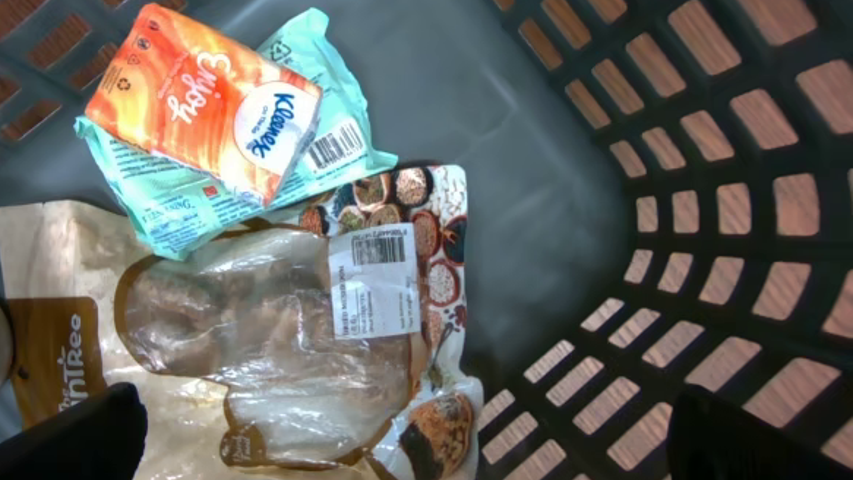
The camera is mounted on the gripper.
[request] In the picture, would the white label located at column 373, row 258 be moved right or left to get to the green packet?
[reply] left
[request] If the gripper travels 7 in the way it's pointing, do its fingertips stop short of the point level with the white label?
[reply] no
